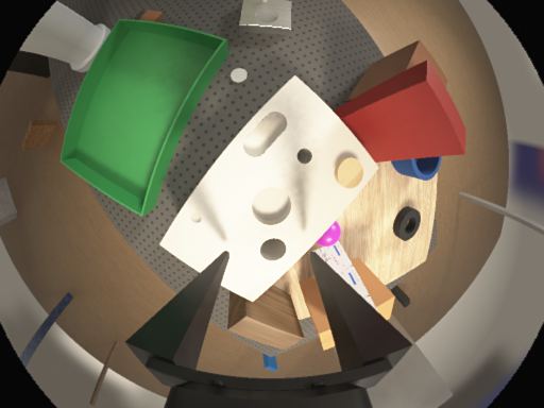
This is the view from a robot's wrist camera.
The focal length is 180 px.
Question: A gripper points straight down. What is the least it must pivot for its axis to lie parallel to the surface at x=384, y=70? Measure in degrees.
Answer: 0 degrees.

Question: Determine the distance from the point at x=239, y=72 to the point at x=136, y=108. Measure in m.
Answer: 0.144 m.

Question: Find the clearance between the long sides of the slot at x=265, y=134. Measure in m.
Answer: 0.020 m.

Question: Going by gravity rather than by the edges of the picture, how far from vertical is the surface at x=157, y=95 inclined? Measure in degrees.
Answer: 90 degrees.

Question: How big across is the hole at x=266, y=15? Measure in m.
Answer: 0.030 m.

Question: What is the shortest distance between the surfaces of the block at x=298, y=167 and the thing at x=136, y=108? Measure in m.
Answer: 0.042 m.

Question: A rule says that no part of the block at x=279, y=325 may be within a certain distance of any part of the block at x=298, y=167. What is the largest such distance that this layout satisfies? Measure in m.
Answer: 0.007 m.

